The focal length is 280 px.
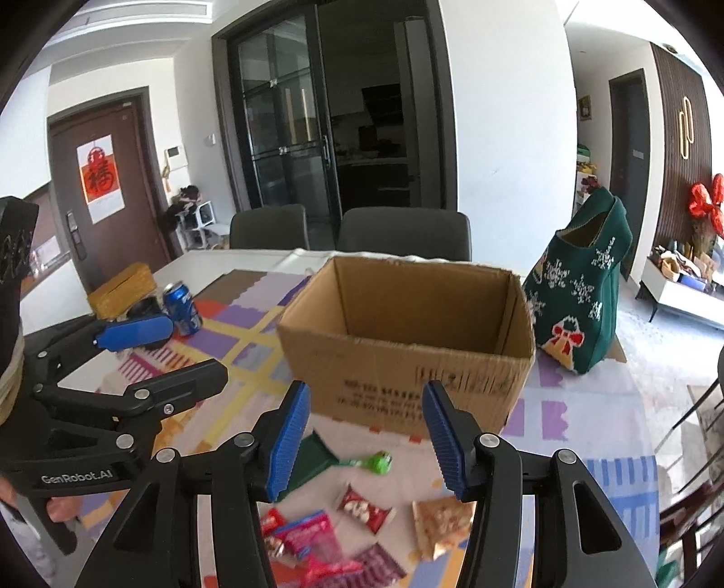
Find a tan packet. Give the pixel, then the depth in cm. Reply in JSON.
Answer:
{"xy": [441, 520], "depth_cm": 18.9}

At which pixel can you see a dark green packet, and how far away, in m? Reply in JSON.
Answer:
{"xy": [312, 462], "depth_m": 0.267}

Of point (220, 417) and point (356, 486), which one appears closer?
point (356, 486)

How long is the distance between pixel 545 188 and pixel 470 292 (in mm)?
1162

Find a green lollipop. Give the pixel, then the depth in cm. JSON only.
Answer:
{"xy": [378, 462], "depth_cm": 25.4}

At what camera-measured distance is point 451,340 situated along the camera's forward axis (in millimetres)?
372

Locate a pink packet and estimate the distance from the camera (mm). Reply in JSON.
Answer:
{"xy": [312, 538], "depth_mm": 187}

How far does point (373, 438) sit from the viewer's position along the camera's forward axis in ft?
0.988

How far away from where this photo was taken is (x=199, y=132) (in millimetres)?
1534

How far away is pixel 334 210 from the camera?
164.7 centimetres

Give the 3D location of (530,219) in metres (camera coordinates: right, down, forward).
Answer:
(0.810, -0.453, 1.150)

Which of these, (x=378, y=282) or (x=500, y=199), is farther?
(x=500, y=199)

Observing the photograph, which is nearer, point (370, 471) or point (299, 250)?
point (370, 471)

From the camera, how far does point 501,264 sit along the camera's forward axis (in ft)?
4.422

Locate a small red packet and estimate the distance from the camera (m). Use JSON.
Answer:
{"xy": [362, 507], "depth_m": 0.217}

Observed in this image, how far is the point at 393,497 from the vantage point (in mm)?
238

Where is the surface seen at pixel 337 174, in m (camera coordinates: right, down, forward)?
(-0.172, -0.831, 1.543)

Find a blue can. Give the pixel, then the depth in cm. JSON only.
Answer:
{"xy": [183, 308], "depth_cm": 47.1}

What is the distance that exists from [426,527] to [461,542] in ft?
0.124

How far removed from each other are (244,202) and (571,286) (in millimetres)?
2088

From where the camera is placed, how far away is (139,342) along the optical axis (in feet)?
0.461

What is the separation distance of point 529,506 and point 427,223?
65.9cm

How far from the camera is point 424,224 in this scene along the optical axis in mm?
699
